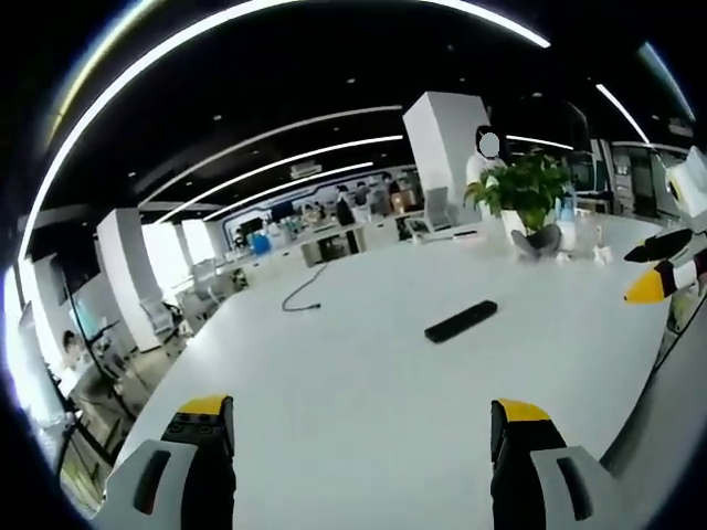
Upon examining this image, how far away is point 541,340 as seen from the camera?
0.902ft

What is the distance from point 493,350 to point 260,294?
93.9 cm

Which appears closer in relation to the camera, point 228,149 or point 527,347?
point 527,347

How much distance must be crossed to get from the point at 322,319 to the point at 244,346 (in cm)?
21.6

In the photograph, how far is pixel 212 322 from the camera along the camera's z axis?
765 millimetres

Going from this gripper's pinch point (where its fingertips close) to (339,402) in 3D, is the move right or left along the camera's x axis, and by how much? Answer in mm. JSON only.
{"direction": "left", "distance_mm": 34}

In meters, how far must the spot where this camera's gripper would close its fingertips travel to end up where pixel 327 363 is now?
0.283

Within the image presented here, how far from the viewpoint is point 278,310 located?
699 millimetres

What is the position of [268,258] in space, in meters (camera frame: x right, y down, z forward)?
(-1.177, -0.317, 2.653)

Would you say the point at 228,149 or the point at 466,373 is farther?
the point at 228,149

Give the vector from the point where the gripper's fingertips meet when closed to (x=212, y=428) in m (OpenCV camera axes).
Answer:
(-0.060, 0.008, -0.058)

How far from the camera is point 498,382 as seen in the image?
0.243 m

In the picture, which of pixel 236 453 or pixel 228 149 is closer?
pixel 236 453

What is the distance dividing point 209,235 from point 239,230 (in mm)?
1159

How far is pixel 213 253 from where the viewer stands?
5145 millimetres

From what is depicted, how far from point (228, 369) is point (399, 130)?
18.813ft

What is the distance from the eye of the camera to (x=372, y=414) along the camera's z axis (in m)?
0.261

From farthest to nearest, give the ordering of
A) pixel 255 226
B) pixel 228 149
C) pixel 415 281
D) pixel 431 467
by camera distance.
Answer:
pixel 255 226 > pixel 228 149 > pixel 415 281 > pixel 431 467

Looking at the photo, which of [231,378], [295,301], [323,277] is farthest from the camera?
[323,277]

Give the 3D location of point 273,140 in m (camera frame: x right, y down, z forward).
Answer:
(-1.728, -2.693, 3.502)

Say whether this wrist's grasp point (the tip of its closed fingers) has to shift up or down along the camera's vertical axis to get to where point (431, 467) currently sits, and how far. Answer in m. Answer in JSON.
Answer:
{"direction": "down", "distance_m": 0.128}

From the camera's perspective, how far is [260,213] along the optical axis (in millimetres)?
5265

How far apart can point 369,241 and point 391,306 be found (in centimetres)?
247.4

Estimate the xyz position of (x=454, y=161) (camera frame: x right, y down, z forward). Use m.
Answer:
(1.218, -1.699, 2.729)

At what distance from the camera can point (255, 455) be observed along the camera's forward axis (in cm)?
21.5

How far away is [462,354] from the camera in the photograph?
1.037 ft

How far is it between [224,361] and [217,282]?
2.494 m
